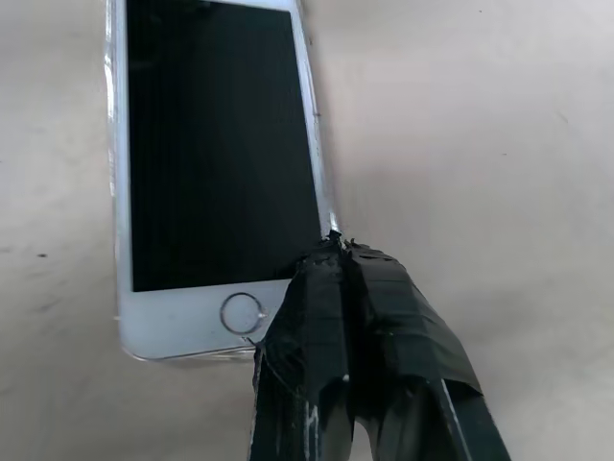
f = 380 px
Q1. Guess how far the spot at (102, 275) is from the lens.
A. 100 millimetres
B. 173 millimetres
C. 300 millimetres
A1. A

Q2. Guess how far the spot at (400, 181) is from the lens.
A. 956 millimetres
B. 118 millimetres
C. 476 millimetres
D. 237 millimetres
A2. B

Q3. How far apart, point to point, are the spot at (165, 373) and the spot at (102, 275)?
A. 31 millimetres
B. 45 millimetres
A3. A

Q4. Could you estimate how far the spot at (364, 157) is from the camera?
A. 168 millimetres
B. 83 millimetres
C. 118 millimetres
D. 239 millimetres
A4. C

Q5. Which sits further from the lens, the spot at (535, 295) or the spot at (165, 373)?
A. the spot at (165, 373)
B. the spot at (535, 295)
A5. B

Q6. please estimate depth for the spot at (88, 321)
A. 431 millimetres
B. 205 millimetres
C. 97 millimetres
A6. C

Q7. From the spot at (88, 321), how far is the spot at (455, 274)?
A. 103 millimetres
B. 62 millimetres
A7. A

